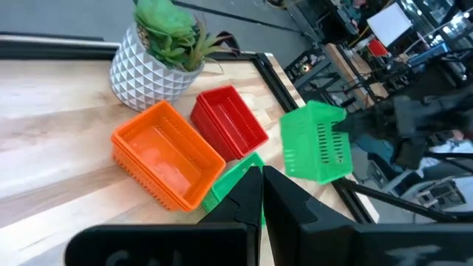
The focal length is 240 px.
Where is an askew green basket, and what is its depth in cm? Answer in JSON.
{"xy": [315, 147], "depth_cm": 42.0}
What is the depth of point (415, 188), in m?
2.16
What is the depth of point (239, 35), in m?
2.95
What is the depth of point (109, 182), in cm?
34.8
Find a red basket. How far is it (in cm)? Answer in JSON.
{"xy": [219, 123], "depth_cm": 46.8}
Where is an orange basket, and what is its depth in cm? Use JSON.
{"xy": [163, 152], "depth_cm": 42.2}
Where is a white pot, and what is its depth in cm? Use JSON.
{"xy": [146, 83], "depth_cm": 38.2}
